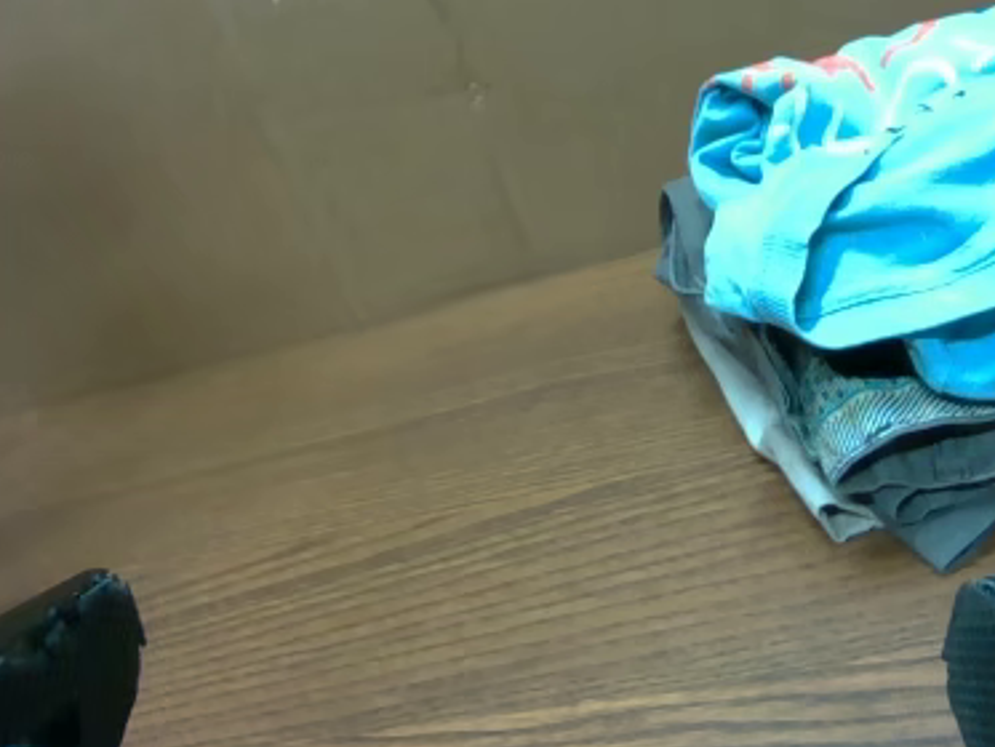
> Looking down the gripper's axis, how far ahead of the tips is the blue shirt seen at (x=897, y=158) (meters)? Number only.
0.220
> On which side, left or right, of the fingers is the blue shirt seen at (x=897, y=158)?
right
